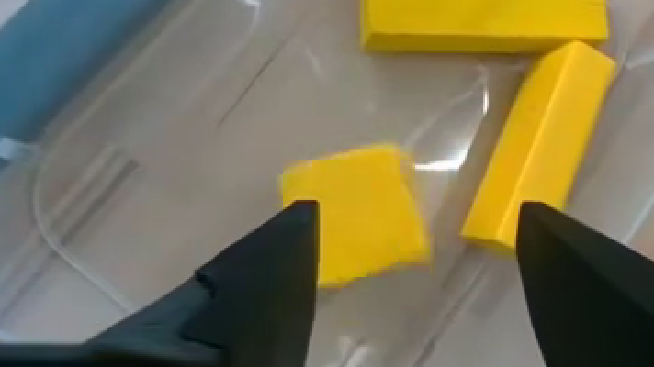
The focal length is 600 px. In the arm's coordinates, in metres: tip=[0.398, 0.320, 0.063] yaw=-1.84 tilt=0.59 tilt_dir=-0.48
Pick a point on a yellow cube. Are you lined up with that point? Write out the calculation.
Yellow cube: at (357, 219)
Spot straight below the gripper: (396, 240)
Error right in the picture ≈ -0.009 m
Error up in the picture ≈ 0.005 m
Picture right, in the arm's axes = (cos(yaw), sin(yaw)) = (cos(-1.84), sin(-1.84)) = (-0.266, -0.964)
Picture up, in the arm's axes = (-sin(yaw), cos(yaw)) = (0.964, -0.266)
Move = error right · picture right + error up · picture up = -0.009 · (-0.266, -0.964) + 0.005 · (0.964, -0.266) = (0.007, 0.007) m
Goal = tip + move = (0.398, 0.320) + (0.007, 0.007) = (0.405, 0.327) m
Length of the move = √(0.007² + 0.007²) = 0.010 m
Lined up (within 0.02 m)? 0.010 < 0.02, so yes
